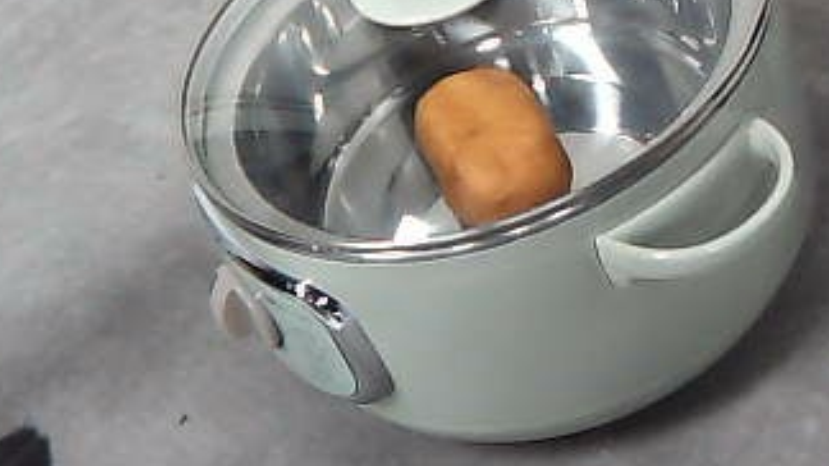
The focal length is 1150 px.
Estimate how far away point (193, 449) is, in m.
0.53
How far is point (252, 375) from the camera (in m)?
0.54
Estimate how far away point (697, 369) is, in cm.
43.8
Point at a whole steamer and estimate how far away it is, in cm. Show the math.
Pixel: (518, 336)
Endpoints: (199, 203), (797, 83)
Span in pixels = sqrt((797 - 199)^2 + (203 - 83)^2) = 610 px
Real span: about 22.7 cm
Distance = focal length * real span / span in pixels = 1150 * 22.7 / 610 = 42.8 cm
